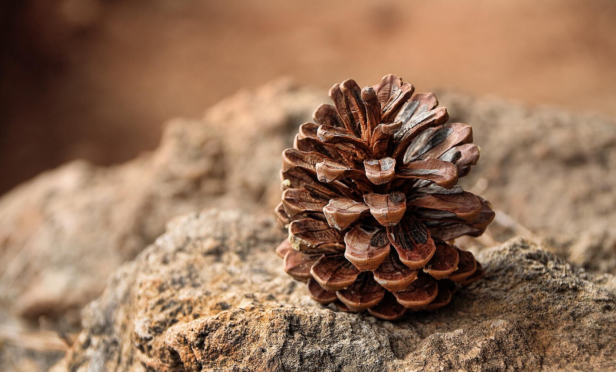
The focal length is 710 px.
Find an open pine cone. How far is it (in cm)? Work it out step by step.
Location: (379, 202)
Edge pixels: (383, 78), (383, 318)
Size in the image = 318 - 78 = 240 px
Real size ≈ 7.2 cm
Depth = focal length × real size / size in the image = 710 × 7.2 / 240 = 21.3 cm
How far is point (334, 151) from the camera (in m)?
0.220
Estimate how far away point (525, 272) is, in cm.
22.5
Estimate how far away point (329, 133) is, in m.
0.202
